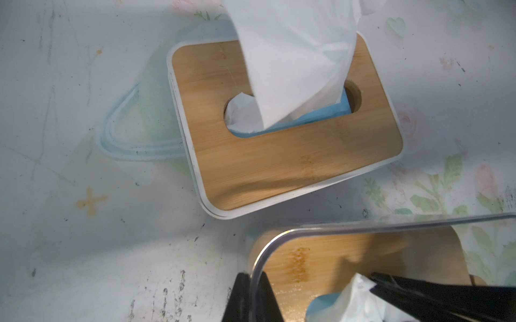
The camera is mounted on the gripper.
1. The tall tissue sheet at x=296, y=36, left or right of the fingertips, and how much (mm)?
15 mm to the right
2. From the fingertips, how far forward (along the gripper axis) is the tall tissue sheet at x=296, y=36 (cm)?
1.3 cm
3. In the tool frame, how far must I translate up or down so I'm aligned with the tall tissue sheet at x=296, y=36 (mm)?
99 mm up
